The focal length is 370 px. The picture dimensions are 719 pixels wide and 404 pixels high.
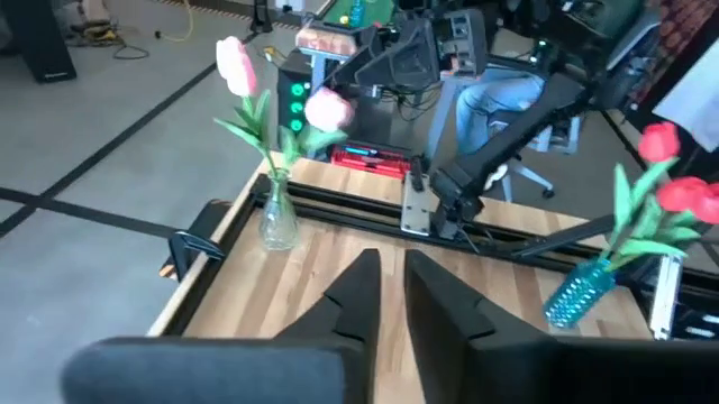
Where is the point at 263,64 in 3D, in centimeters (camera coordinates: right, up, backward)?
(-89.6, 128.4, -330.7)

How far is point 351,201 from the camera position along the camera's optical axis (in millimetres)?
721

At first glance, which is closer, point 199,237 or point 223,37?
point 199,237

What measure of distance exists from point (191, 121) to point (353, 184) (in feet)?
6.859

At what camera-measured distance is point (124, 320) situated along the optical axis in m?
1.368

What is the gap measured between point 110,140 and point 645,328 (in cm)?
259.9

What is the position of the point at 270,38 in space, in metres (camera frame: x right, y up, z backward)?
(-0.950, 1.729, -3.758)

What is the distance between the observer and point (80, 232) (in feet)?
5.376

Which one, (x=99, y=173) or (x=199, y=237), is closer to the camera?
(x=199, y=237)

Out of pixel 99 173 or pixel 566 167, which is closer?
pixel 99 173

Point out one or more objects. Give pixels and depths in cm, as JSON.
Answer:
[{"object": "red flowers", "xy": [674, 196], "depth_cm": 36.8}, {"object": "seated person", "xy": [478, 101], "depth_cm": 197.1}]

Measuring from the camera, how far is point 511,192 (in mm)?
2331

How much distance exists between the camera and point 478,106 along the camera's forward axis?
197.8cm

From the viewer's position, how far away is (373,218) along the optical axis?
70.7 centimetres

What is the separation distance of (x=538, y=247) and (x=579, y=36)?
13.88 inches

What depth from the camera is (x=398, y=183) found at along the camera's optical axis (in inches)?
31.88

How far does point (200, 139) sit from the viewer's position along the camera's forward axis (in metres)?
2.317

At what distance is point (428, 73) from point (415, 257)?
0.946 ft
